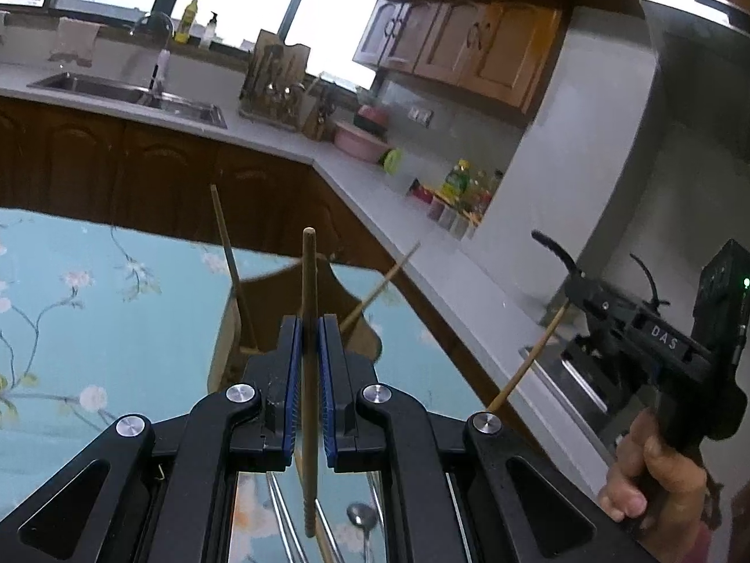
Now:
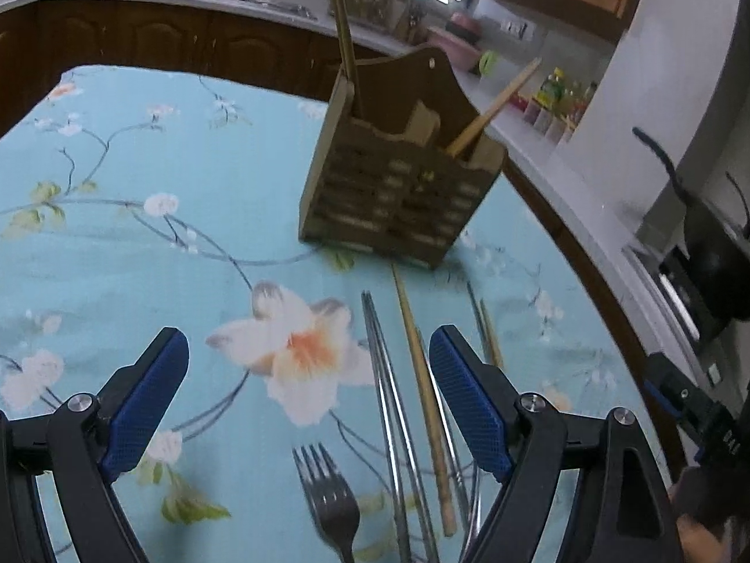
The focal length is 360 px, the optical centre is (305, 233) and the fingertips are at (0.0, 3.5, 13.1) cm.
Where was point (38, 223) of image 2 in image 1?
out of view
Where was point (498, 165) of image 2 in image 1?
[374, 353]
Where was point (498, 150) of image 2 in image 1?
[373, 342]
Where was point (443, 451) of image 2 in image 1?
out of view
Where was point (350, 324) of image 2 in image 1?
[255, 492]
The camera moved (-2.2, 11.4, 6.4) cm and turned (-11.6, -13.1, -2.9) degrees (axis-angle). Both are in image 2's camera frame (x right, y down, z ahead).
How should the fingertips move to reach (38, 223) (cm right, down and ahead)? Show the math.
Same point in image 1: out of view, so can't triangulate
Depth by eye ≈ 22.7 cm
Right of the camera ≈ -21.3 cm
Down from the camera ≈ -0.8 cm
From the fingertips = (right, down, depth) − fingertips = (-21.3, -0.8, 22.7) − (0.0, 3.5, 13.1) = (-21.3, -4.3, 9.6) cm
If I closed now, would that point be between the fingertips? no
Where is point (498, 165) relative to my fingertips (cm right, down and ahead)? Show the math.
Same point in image 1: (374, 353)
Lens distortion: too large to triangulate
Depth by eye ≈ 25.9 cm
Right of the camera ≈ 15.7 cm
Down from the camera ≈ -5.6 cm
From the fingertips = (right, down, depth) − fingertips = (15.7, -5.6, 25.9) − (0.0, 3.5, 13.1) = (15.7, -9.1, 12.8) cm
If I closed now, would that point be between the fingertips? no
